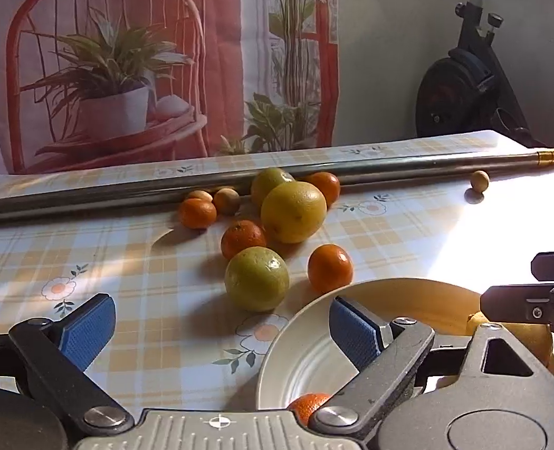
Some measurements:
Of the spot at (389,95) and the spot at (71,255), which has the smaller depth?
The spot at (71,255), I think.

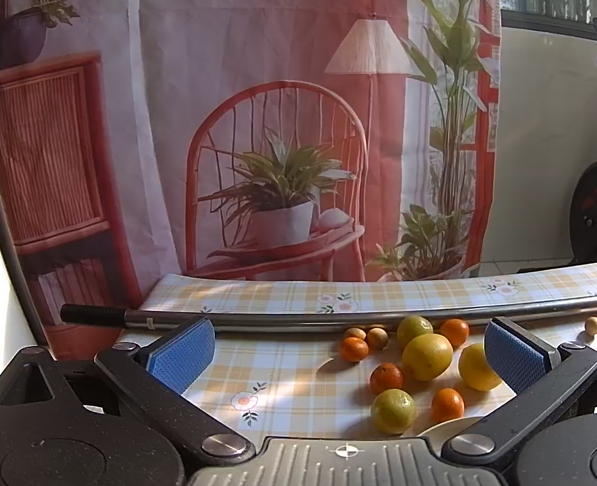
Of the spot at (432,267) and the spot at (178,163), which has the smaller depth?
The spot at (178,163), I think.

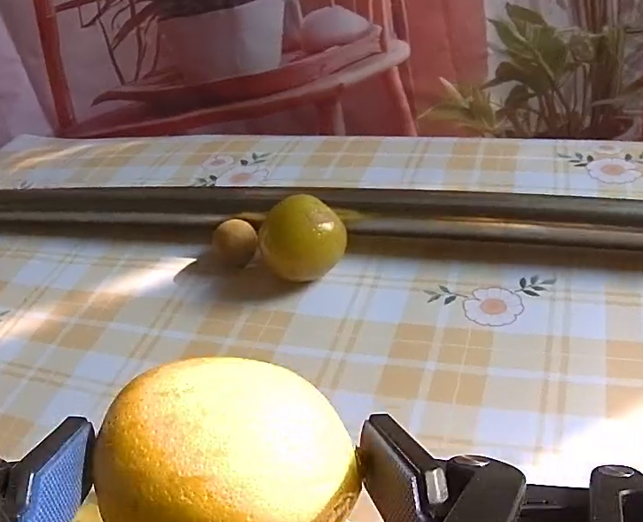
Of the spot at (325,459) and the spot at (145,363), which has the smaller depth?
The spot at (325,459), I think.

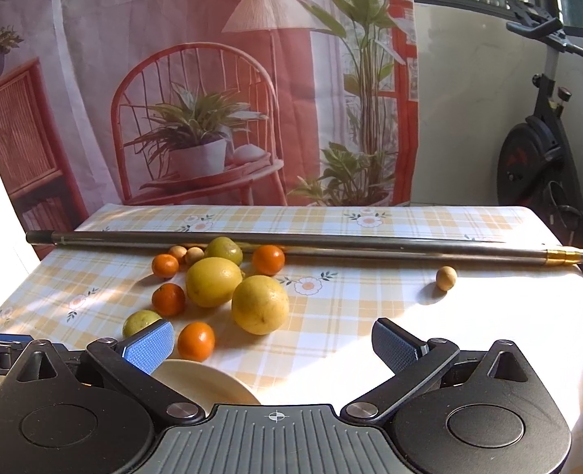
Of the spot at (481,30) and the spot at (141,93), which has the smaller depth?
The spot at (141,93), I think.

